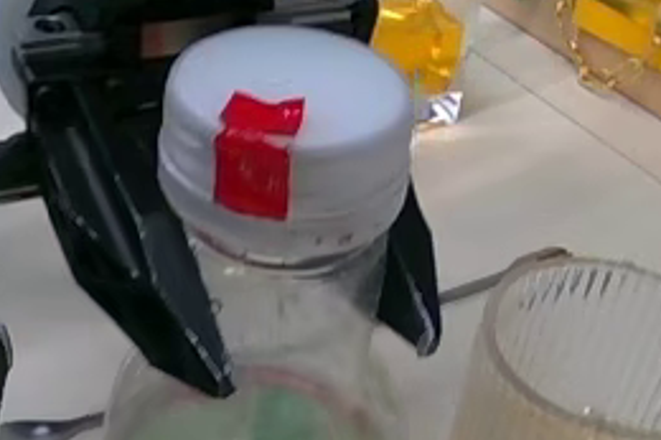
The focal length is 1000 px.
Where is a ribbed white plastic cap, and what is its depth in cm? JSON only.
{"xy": [316, 192], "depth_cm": 14.0}
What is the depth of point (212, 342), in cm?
16.5
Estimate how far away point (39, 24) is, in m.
0.20
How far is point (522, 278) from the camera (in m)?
0.28
